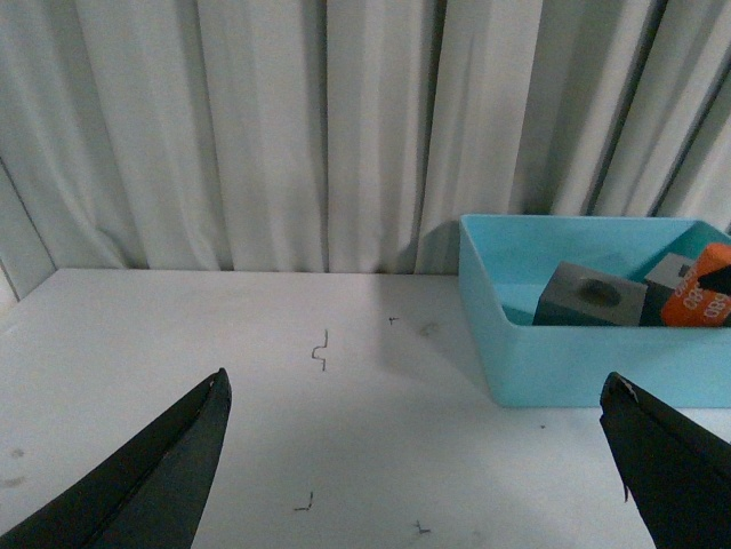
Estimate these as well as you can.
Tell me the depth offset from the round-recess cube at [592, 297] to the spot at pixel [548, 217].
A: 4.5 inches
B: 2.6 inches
A
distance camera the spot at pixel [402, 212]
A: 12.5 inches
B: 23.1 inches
B
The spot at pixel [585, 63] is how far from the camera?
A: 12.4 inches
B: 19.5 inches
B
